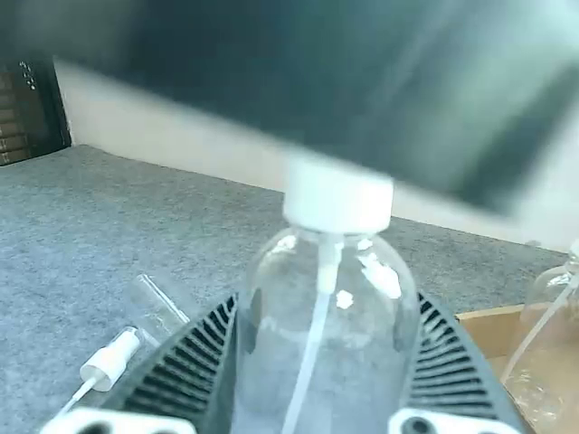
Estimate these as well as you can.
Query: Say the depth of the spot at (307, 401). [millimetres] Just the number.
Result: 96
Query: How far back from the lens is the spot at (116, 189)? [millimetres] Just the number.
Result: 561
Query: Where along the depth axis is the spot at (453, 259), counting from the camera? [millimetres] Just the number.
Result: 412
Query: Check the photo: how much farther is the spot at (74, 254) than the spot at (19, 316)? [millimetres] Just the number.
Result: 84
